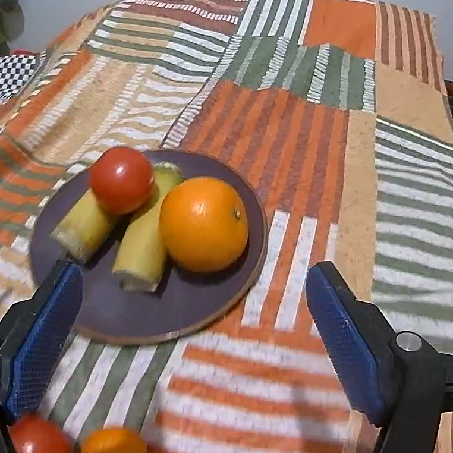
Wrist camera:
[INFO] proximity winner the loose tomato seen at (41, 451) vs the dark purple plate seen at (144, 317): The loose tomato
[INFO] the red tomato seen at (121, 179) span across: 1.9 inches
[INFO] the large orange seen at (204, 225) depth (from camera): 9.5 inches
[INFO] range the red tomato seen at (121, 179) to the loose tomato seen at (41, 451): 7.5 inches
